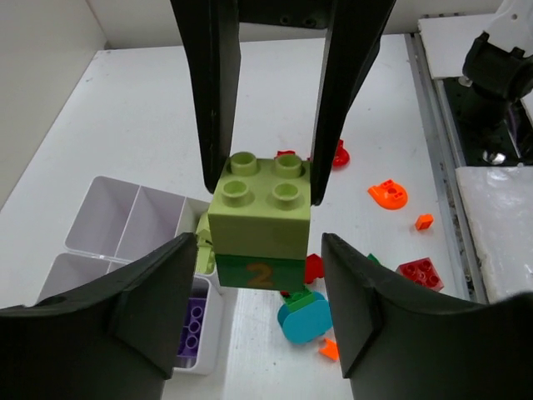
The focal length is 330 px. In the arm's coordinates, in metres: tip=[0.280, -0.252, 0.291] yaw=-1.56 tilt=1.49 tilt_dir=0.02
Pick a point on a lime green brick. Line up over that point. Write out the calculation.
Lime green brick: at (260, 208)
Going straight down, the gripper lands at: (256, 240)
Error right in the image ≈ 0.010 m
Error up in the image ≈ -0.014 m (measured parallel to the ground, though from here the point appears above the landing spot)
Image right, in the arm's axes = (cos(yaw), sin(yaw)) = (cos(-1.56), sin(-1.56)) = (0.011, -1.000)
Image up, in the arm's axes = (-sin(yaw), cos(yaw)) = (1.000, 0.011)
Move = error right × image right + error up × image up = 0.010 × (0.011, -1.000) + (-0.014) × (1.000, 0.011) = (-0.014, -0.010) m
New position = tip + move = (0.280, -0.252) + (-0.014, -0.010) = (0.266, -0.262) m
Length of the move = √((-0.014)² + (-0.010)²) = 0.017 m
Already lined up (within 0.02 m)? 0.017 < 0.02, so yes
